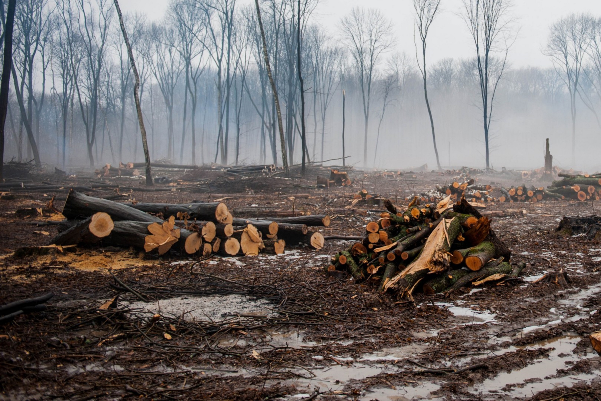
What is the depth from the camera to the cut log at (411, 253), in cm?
502.0
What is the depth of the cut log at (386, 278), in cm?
485.9
